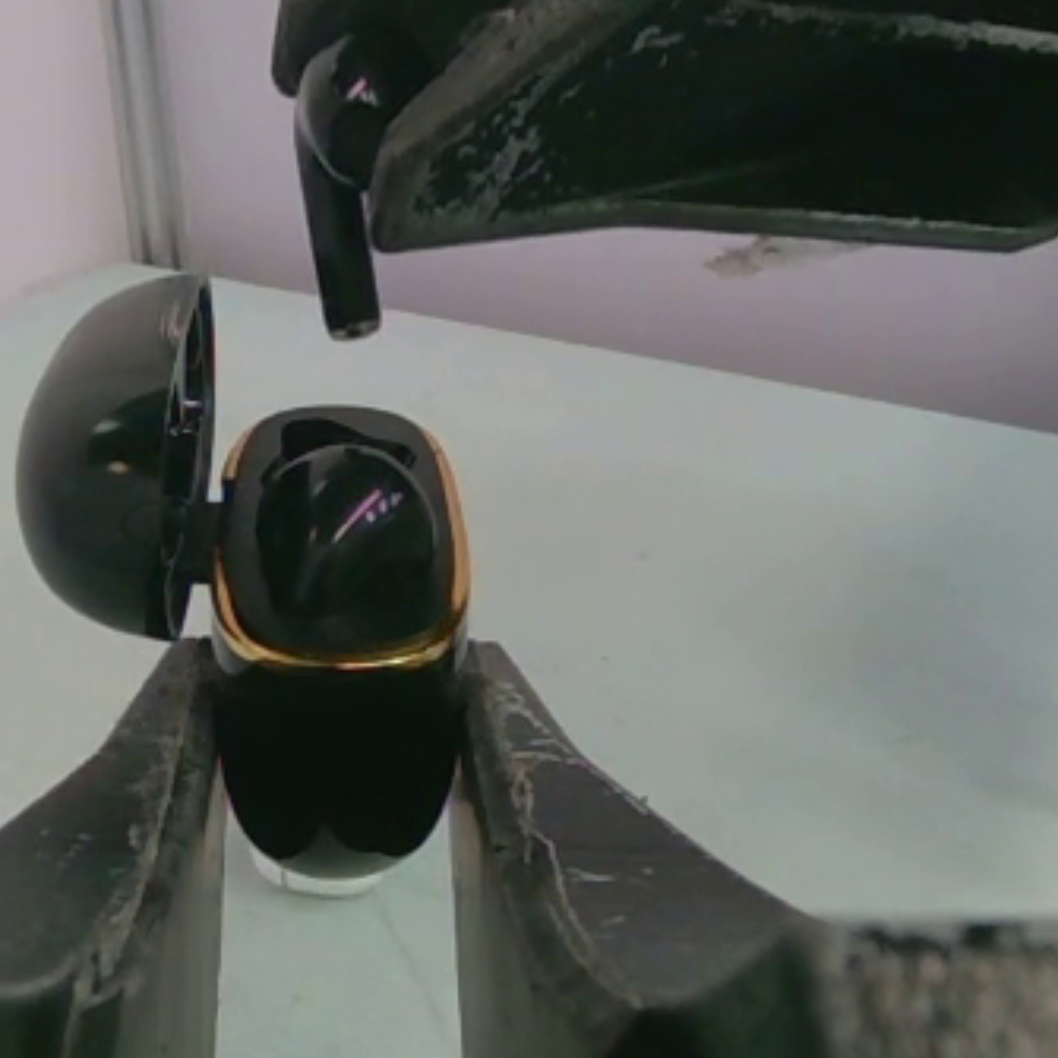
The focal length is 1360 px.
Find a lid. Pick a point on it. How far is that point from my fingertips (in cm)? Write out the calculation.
Where the fingertips would meet: pixel (356, 666), depth ~ 14.9 cm
Lid: pixel (115, 440), depth ~ 11.0 cm
Ahead = object depth - fingertip depth = 11.0 - 14.9 = -3.9 cm
Right of the fingertips ~ -1.9 cm
Down from the fingertips ~ -2.3 cm
Straight-line distance = sqrt(ahead**2 + right**2 + down**2) = sqrt((-3.9)**2 + (-1.9)**2 + (-2.3)**2) = 4.9 cm
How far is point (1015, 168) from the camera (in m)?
0.140
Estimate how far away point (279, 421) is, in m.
0.127
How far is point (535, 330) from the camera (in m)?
0.856
